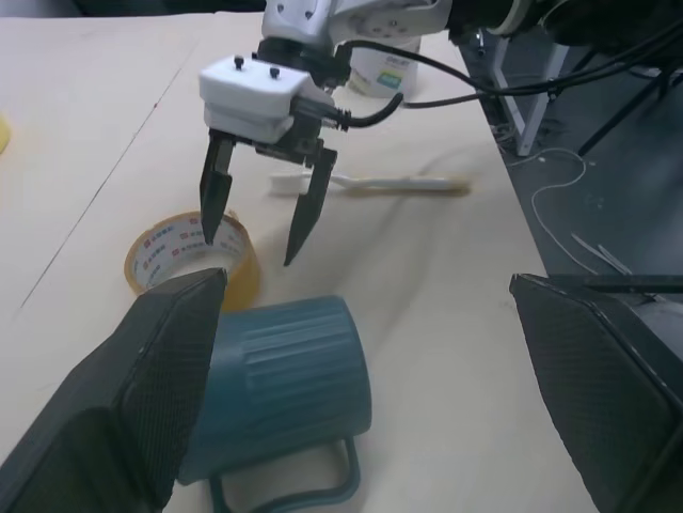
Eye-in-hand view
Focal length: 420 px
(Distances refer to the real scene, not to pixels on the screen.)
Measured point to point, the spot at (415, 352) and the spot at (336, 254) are 10.1cm apart.
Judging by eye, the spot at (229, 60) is 22.0cm from the camera.
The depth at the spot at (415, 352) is 26.8cm.
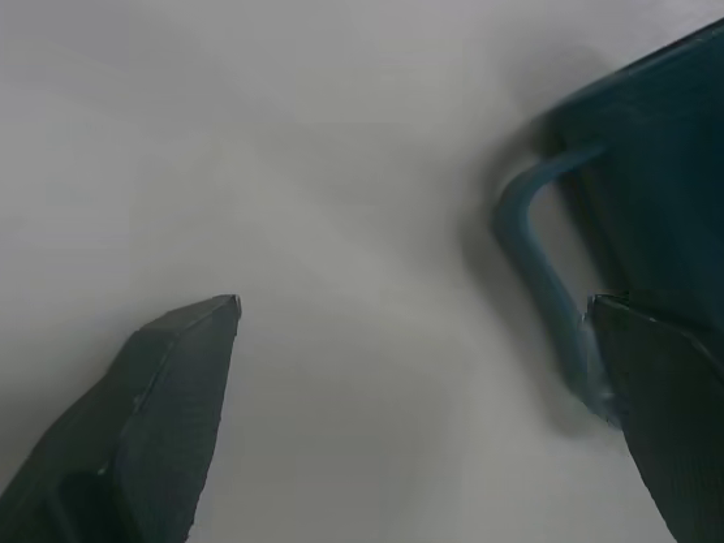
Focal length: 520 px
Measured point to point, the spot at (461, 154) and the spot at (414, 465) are 7.8cm apart.
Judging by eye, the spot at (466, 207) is 13.0cm from the camera.
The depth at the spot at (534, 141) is 14.0cm.
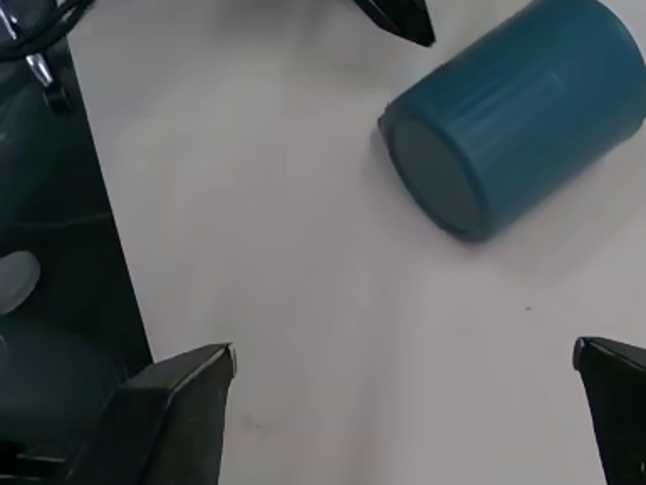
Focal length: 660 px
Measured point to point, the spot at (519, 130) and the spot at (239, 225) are 14.3cm apart.
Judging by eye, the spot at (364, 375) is 27.9cm from the camera.
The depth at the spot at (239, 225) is 33.2cm.
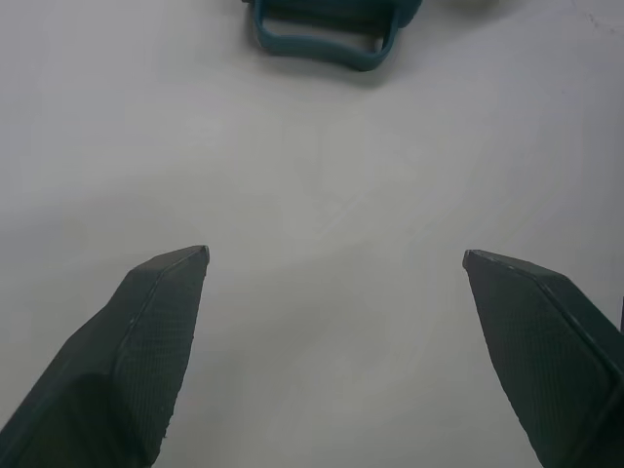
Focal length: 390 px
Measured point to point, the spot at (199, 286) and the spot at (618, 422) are 8.3cm apart.
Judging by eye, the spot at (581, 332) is 6.2cm from the camera.
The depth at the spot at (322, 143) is 18.4cm.
